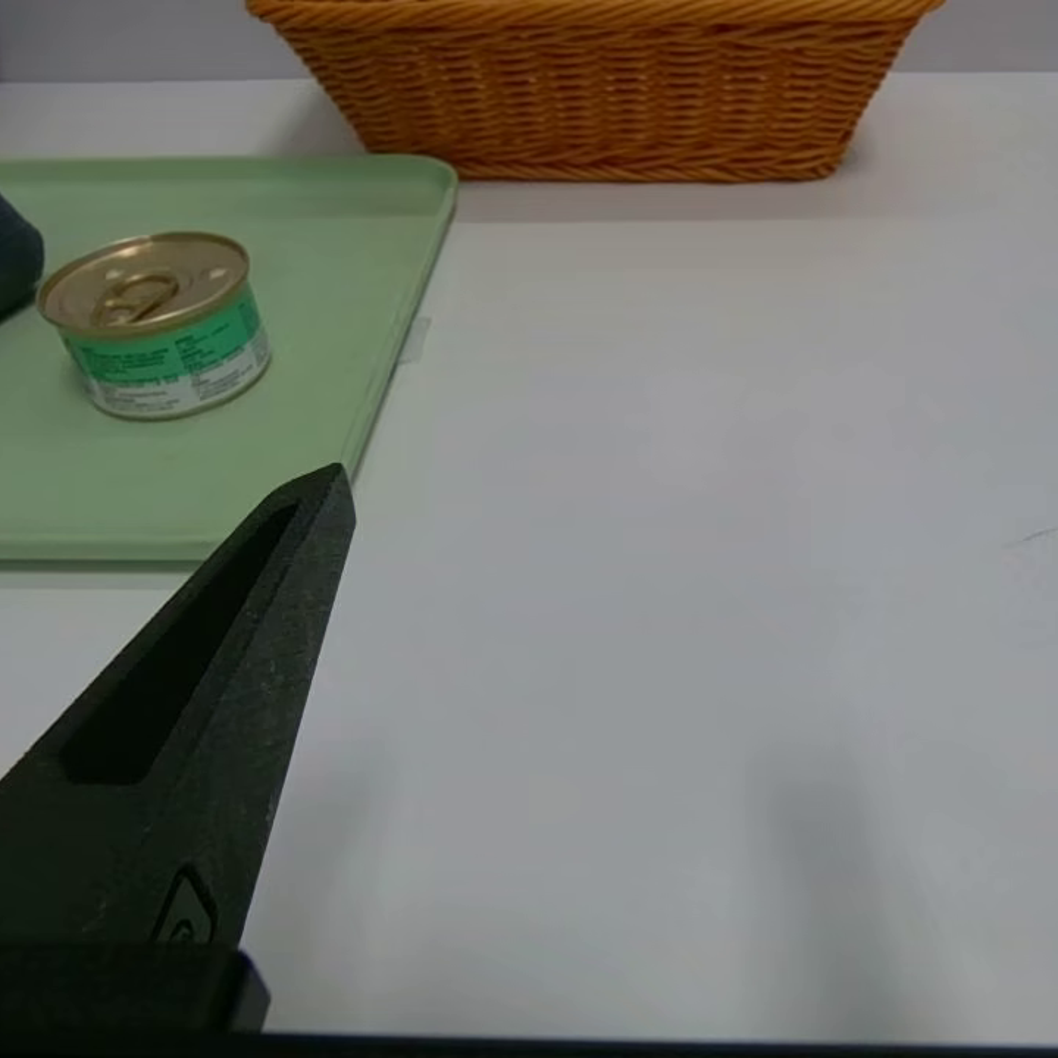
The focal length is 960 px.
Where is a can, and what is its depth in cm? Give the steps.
Position in the image: (155, 325)
Edge pixels: (66, 349), (256, 304)
Span in the image = √((256 − 66)² + (349 − 304)²) = 195 px
True span ≈ 5.8 cm
Distance = focal length × true span ÷ span in the image = 960 × 5.8 ÷ 195 = 28.6 cm
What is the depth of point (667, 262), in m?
0.391
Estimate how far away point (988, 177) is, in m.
0.450
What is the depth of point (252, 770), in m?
0.088
